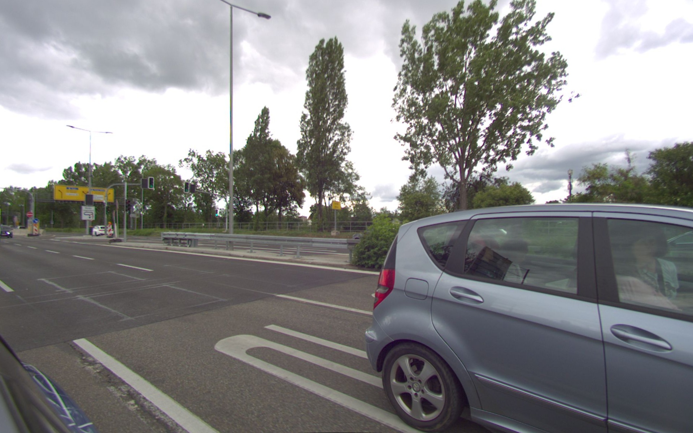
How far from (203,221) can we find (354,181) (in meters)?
34.1

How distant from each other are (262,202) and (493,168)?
3452cm

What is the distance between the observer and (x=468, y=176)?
1450 inches

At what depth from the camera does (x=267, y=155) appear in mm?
45255

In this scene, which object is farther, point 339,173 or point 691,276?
point 339,173

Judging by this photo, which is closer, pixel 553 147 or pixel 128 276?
pixel 128 276

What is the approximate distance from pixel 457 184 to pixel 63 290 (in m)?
35.4

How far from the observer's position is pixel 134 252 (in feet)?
62.0

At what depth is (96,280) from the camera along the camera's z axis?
9.57 metres

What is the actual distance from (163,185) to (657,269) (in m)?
82.1

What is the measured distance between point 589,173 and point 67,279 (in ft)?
107

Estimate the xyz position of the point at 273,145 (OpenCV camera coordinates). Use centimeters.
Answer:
(-996, -993, 5298)

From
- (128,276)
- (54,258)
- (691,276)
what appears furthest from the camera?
(54,258)

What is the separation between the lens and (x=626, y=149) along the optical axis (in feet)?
85.9

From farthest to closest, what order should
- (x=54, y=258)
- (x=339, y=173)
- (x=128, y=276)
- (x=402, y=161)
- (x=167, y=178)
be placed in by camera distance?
(x=167, y=178)
(x=339, y=173)
(x=402, y=161)
(x=54, y=258)
(x=128, y=276)

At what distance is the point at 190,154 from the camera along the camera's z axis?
64.1m

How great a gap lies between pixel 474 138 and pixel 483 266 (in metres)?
34.3

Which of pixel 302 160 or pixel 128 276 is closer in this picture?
pixel 128 276

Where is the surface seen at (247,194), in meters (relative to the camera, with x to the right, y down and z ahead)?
(-11.69, -2.52, 44.86)

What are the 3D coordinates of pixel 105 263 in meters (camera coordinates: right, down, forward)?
(-9.14, 1.81, 14.00)

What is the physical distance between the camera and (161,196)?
7939 cm

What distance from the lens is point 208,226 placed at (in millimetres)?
65584

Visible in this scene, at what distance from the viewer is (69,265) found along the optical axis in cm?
1361
